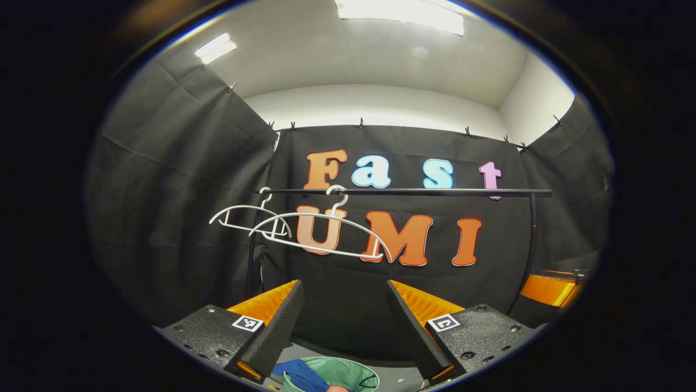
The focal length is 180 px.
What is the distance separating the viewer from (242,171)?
94.8 cm

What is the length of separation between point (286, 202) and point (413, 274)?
886 mm

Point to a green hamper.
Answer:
(339, 372)

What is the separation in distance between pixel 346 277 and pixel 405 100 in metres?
2.325

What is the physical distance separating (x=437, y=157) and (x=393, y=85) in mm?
1918

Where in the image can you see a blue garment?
(298, 376)

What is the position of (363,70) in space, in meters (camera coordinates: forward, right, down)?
(1.743, 0.220, -1.959)

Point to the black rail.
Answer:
(408, 191)

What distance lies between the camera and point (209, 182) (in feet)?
2.261

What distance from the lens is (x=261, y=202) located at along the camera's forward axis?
0.602 m

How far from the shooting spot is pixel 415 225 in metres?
0.804

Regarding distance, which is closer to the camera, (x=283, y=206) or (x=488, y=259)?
(x=488, y=259)

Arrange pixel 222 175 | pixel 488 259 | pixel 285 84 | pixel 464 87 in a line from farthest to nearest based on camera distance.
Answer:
pixel 285 84 → pixel 464 87 → pixel 222 175 → pixel 488 259

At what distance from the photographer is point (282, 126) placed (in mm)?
1330

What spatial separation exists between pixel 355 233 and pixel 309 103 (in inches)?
84.32

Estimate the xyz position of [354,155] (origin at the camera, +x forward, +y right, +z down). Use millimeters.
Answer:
(1049, 43, -301)

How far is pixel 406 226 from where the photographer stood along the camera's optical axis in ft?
2.671

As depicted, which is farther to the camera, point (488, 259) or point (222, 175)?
point (222, 175)

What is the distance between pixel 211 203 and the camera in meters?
0.709

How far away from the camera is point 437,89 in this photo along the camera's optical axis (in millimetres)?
1834
